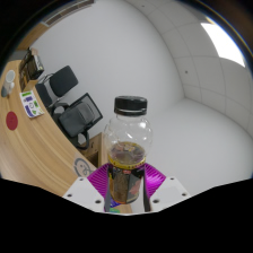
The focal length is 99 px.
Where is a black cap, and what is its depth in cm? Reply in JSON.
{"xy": [130, 106], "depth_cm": 9.3}
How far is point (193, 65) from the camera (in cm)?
115.6
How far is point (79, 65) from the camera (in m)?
1.254
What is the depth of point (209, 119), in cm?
119.3
